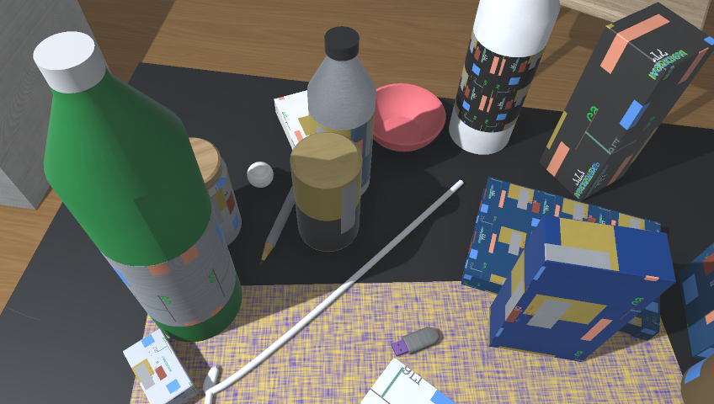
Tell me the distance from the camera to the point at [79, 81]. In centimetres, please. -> The point at [79, 81] lies at roughly 27.6 cm from the camera.
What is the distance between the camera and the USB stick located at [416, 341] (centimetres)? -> From the lens, the USB stick located at [416, 341] is about 50.3 cm away.
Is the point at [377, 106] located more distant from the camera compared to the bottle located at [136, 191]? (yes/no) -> yes
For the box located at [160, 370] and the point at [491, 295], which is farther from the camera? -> Of the box located at [160, 370] and the point at [491, 295], the camera is farther from the point at [491, 295].
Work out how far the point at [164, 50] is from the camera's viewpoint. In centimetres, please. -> The point at [164, 50] sits 178.1 cm from the camera.
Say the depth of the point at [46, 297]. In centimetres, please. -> The distance from the camera to the point at [46, 297] is 53.0 cm.
